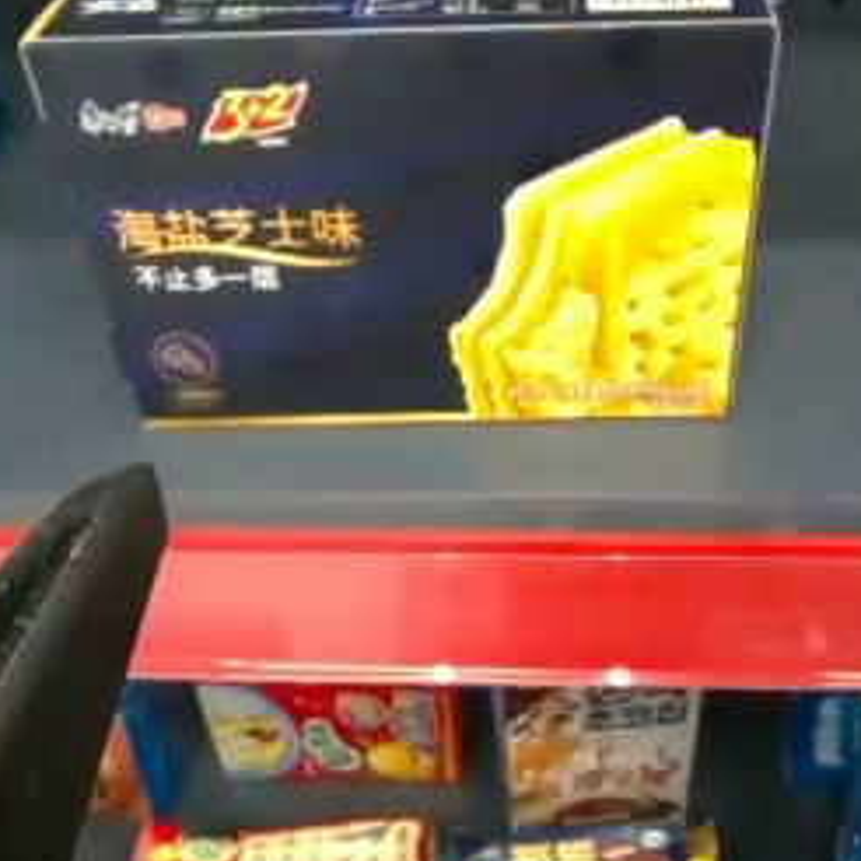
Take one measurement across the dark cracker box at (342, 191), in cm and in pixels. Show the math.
Actual size ≈ 15.6 cm
Endpoints: (75, 204), (760, 171)
Size in pixels = √((760 − 75)² + (204 − 171)²) = 686 px
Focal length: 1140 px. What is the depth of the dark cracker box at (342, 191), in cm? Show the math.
Distance from the camera = focal length × actual size ÷ size in pixels = 1140 × 15.6 ÷ 686 = 25.9 cm
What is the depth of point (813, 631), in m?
0.284
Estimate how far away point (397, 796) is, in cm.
67.6
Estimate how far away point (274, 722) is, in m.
0.656
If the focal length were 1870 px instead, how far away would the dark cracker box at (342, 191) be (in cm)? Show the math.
Distance from the camera = focal length × actual size ÷ size in pixels = 1870 × 15.6 ÷ 686 = 42.5 cm
